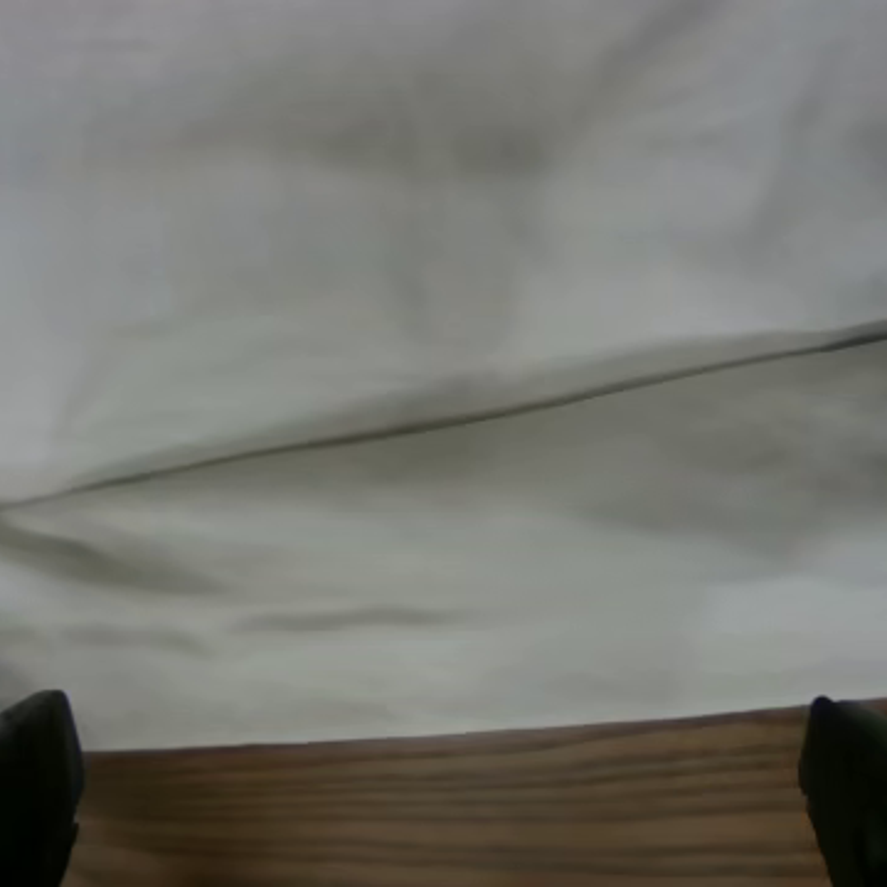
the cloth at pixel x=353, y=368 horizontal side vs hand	left
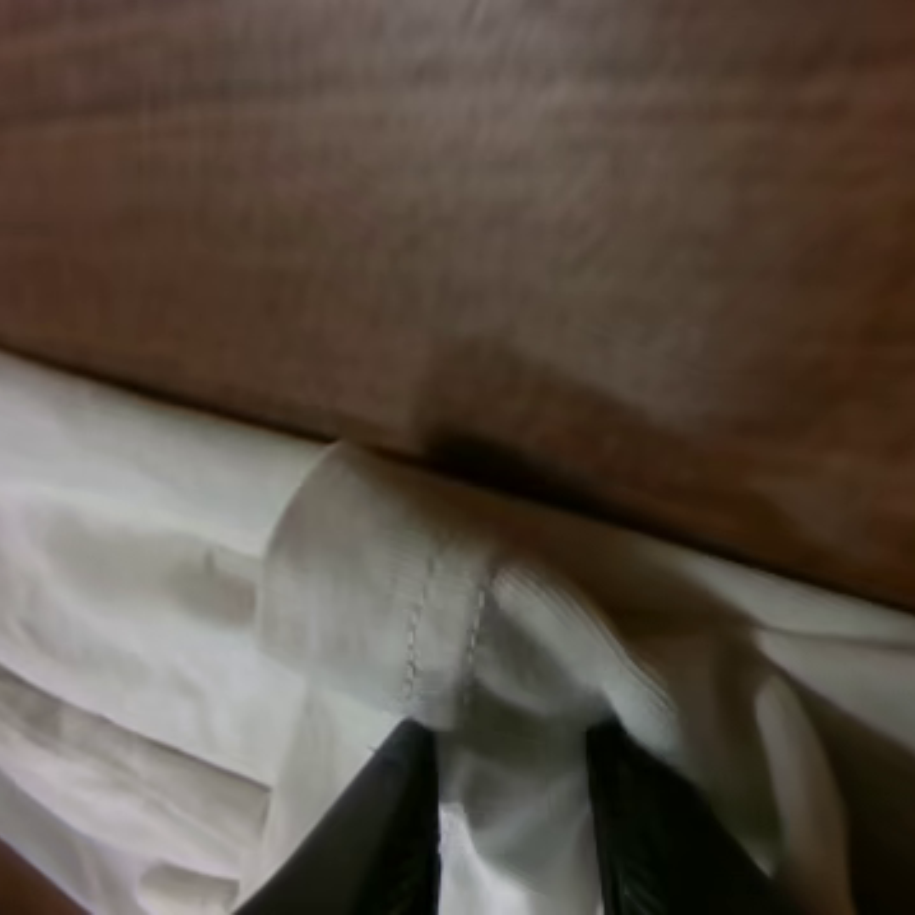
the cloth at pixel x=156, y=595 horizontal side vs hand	left
